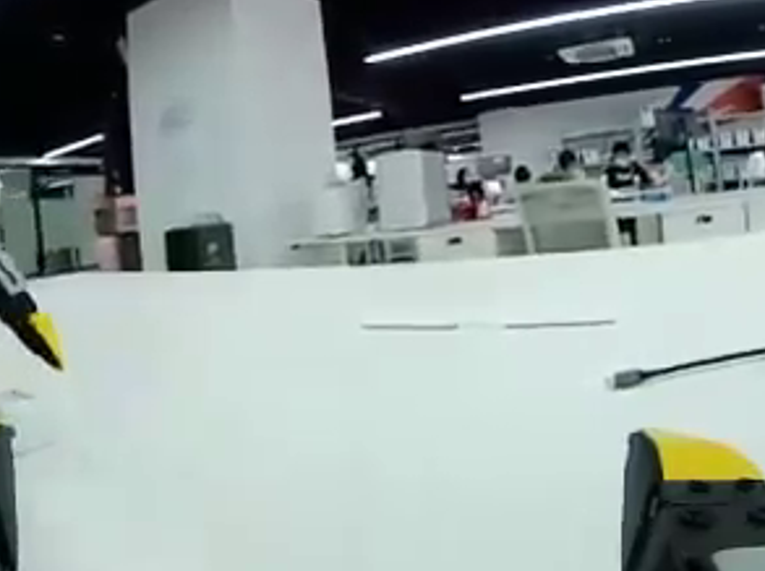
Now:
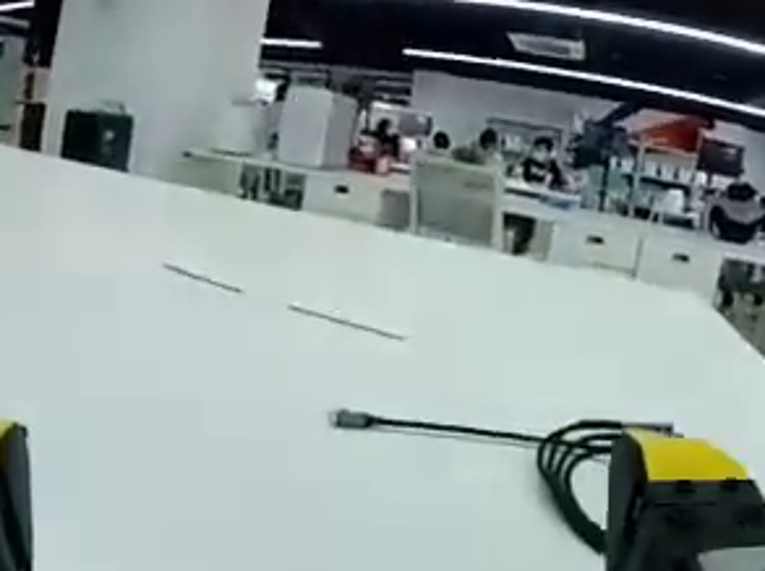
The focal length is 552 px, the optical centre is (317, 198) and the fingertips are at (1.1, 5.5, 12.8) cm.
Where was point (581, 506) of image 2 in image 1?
out of view
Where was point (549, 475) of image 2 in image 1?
out of view
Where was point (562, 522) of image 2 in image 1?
out of view
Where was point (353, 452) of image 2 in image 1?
[645, 400]
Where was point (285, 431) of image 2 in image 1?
[582, 404]
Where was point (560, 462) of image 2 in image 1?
out of view
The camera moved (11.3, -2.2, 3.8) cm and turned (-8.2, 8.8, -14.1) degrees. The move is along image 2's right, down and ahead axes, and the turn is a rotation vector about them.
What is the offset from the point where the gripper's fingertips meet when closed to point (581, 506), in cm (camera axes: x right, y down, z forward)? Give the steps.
In image 1: out of view, so can't triangulate
Estimated depth ≈ 25.5 cm
Right of the camera ≈ 15.2 cm
Down from the camera ≈ 17.8 cm
Offset = (right, down, depth) − fingertips = (15.2, 17.8, 25.5) − (1.1, 5.5, 12.8) = (14.1, 12.3, 12.7) cm
Is that point where the fingertips would close? no
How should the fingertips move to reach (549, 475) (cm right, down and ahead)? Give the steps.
In image 1: out of view, so can't triangulate
Estimated depth ≈ 27.5 cm
Right of the camera ≈ 13.7 cm
Down from the camera ≈ 16.4 cm
Offset = (right, down, depth) − fingertips = (13.7, 16.4, 27.5) − (1.1, 5.5, 12.8) = (12.6, 10.9, 14.7) cm
Is that point where the fingertips would close? no
